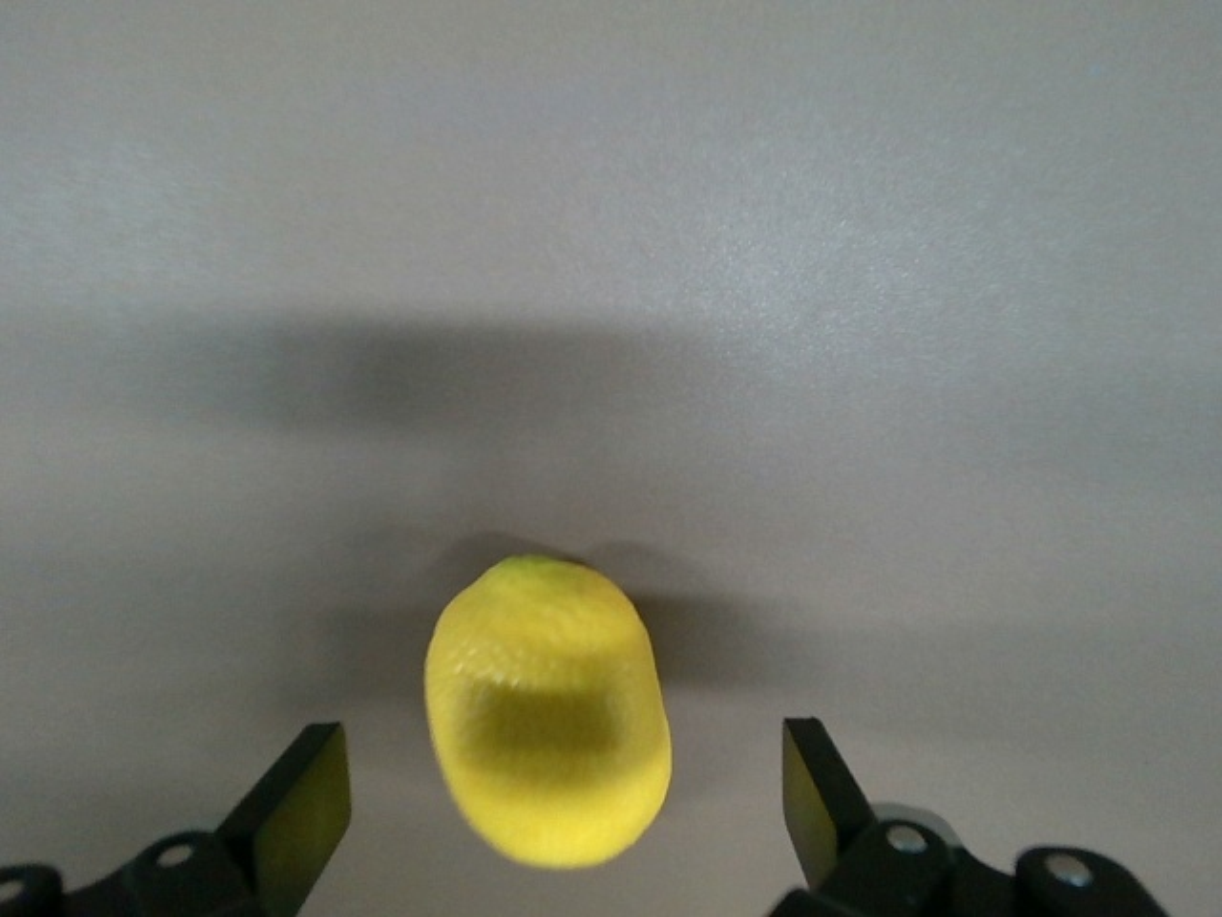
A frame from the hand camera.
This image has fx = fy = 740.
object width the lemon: 60 mm.
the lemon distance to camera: 182 mm.
